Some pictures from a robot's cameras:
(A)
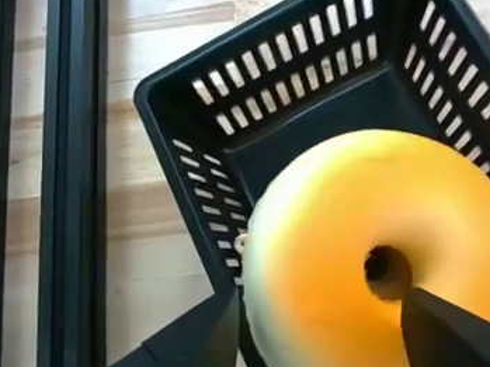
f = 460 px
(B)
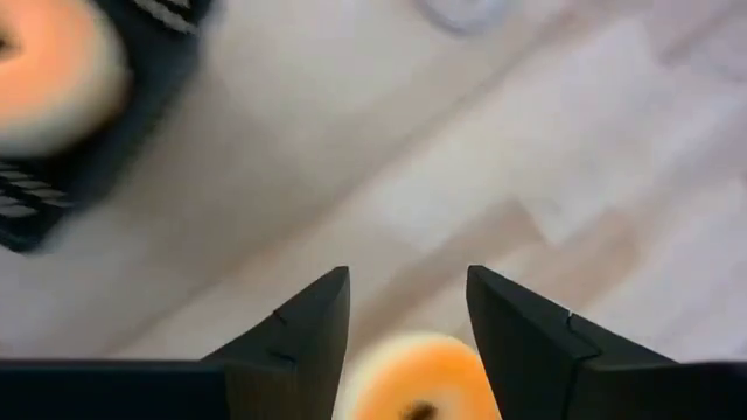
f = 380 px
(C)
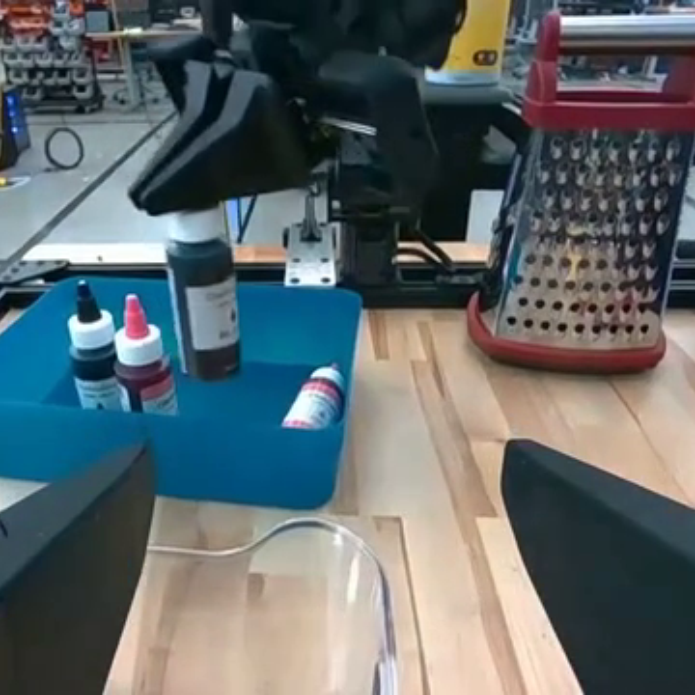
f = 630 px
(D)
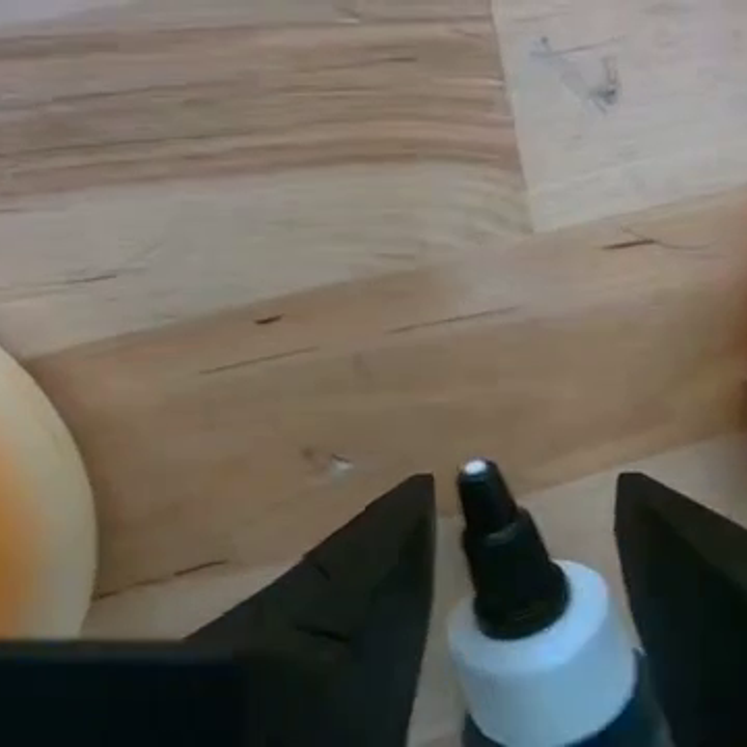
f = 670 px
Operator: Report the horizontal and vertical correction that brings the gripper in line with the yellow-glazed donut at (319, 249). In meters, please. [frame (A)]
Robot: 0.001 to the left / 0.011 up
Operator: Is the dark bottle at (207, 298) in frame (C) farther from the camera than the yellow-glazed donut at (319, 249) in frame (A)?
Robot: Yep.
